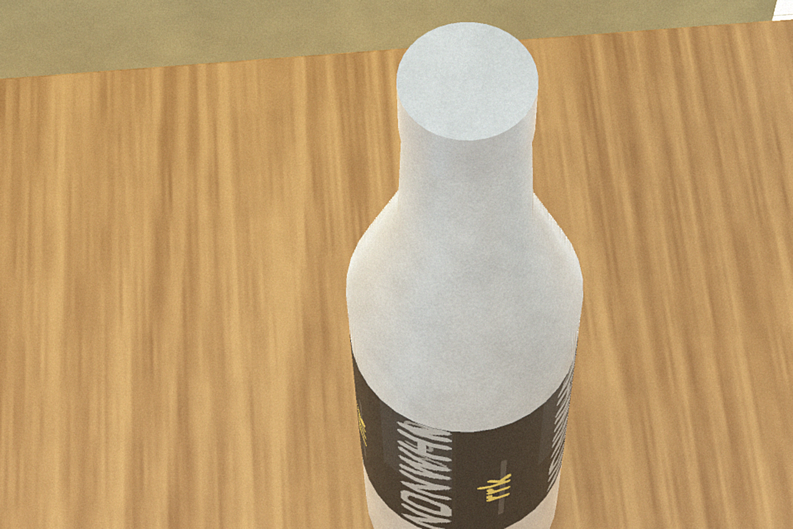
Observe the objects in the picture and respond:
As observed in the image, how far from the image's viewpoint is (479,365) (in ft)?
1.564

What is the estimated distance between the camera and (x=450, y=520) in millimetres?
558

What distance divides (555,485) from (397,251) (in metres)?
0.144

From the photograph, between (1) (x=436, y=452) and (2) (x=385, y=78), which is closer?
(1) (x=436, y=452)

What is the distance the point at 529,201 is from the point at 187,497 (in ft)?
0.704

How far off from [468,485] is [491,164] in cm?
14.2

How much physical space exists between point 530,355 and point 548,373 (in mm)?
13

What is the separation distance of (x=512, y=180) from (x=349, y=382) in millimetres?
218

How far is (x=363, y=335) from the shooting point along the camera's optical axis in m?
0.489

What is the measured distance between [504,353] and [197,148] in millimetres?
235

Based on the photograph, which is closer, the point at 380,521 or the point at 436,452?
the point at 436,452

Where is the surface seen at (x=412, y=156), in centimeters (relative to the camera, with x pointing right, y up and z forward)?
(0.3, 2.3, 42.5)

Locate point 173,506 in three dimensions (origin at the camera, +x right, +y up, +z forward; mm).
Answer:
(-70, -76, 618)

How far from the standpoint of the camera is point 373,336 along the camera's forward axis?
1.592 feet

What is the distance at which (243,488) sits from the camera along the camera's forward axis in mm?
621

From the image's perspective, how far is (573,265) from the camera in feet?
1.610

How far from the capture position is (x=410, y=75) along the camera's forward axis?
416 mm

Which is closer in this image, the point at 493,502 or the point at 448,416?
the point at 448,416

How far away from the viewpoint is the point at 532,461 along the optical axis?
0.537 m

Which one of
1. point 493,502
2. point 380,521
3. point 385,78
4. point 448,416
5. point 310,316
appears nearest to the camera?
point 448,416

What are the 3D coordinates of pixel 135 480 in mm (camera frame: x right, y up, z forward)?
(-83, -68, 623)

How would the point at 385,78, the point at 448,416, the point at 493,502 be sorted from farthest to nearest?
the point at 385,78 → the point at 493,502 → the point at 448,416

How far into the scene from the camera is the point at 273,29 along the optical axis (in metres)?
0.800
